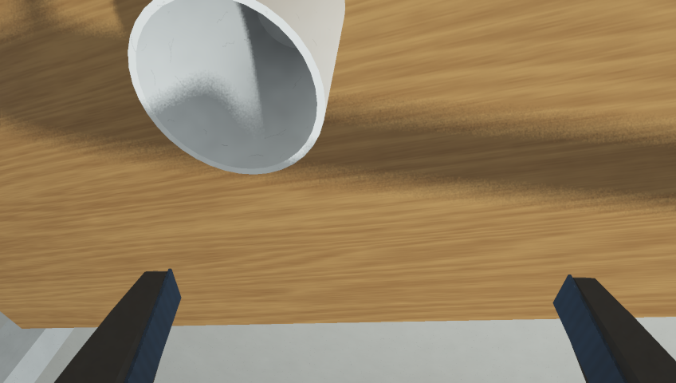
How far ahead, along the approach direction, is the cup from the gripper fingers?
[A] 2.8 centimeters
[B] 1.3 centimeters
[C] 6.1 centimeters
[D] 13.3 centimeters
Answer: D
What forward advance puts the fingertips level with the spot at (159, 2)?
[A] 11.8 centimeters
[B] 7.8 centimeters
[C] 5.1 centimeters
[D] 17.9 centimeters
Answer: B
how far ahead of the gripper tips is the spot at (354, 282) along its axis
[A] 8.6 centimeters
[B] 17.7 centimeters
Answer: B
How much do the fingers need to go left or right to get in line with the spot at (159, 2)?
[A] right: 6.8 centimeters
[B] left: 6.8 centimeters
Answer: B
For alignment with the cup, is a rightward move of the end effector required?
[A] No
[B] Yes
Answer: A
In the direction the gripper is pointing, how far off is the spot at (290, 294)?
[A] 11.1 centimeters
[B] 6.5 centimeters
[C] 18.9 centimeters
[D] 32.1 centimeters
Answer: C
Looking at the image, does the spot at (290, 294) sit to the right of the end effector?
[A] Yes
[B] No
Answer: B
